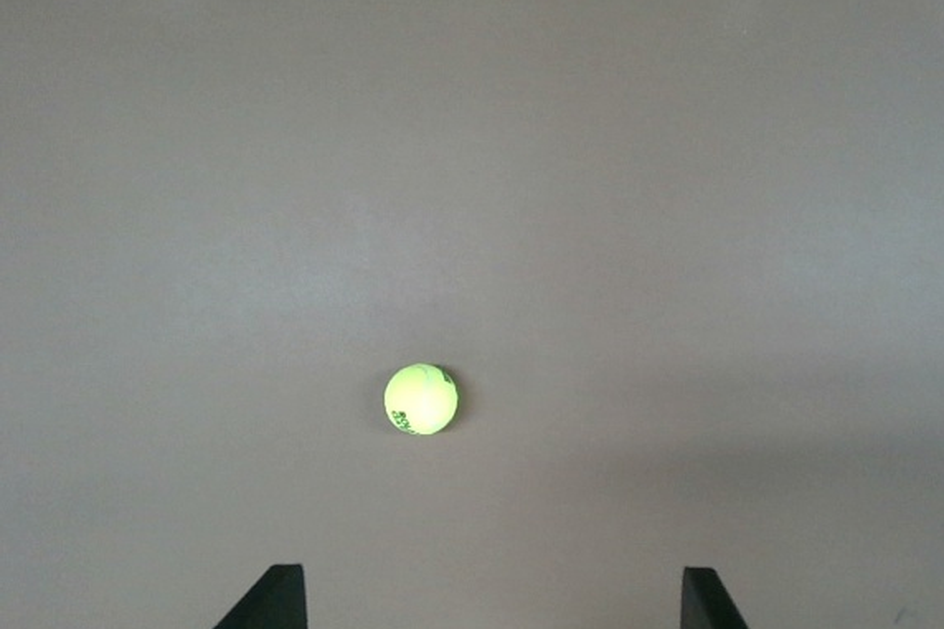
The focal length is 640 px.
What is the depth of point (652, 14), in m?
0.623
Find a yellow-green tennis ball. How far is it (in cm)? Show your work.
Location: (420, 395)
Endpoints: (385, 398), (456, 398)
Size in pixels = 456 - 385 = 71 px
Real size ~ 6.6 cm
Depth = focal length * real size / size in pixels = 640 * 6.6 / 71 = 59.5 cm
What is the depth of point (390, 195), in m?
0.632
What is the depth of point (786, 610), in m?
0.666
